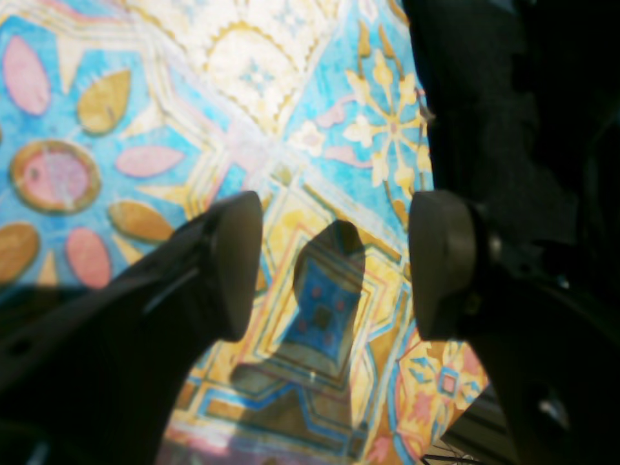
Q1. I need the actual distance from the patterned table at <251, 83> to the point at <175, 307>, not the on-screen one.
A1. Roughly 0.081 m.

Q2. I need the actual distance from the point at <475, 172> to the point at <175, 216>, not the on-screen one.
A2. Roughly 0.127 m.

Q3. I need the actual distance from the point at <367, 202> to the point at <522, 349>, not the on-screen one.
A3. Roughly 0.089 m.

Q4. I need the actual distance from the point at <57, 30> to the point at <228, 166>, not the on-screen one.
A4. Roughly 0.052 m.

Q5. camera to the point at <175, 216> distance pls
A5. Roughly 0.108 m.

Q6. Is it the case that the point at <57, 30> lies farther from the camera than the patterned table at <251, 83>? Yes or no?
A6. No.

